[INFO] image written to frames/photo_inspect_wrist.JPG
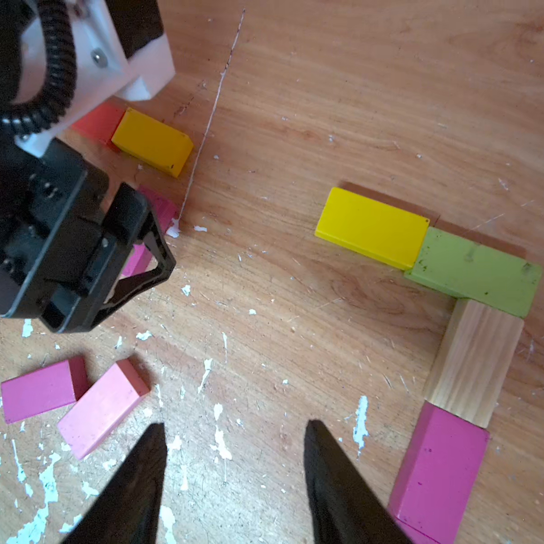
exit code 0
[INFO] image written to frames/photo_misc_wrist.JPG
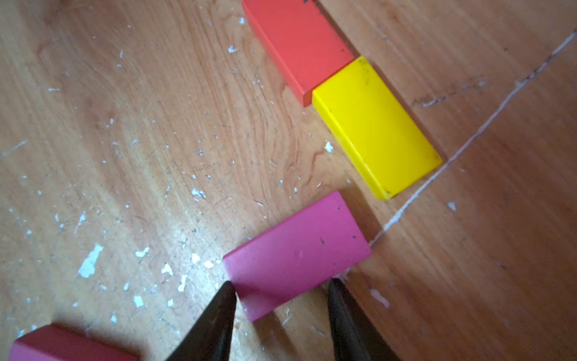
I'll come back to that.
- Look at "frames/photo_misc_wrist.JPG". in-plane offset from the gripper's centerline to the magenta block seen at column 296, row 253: 0.5 cm right, 2.0 cm up
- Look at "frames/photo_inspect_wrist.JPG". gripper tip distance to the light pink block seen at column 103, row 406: 15.9 cm
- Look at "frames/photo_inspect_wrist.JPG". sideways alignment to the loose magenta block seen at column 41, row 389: 14.6 cm left
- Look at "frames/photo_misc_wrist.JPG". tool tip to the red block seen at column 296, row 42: 11.6 cm
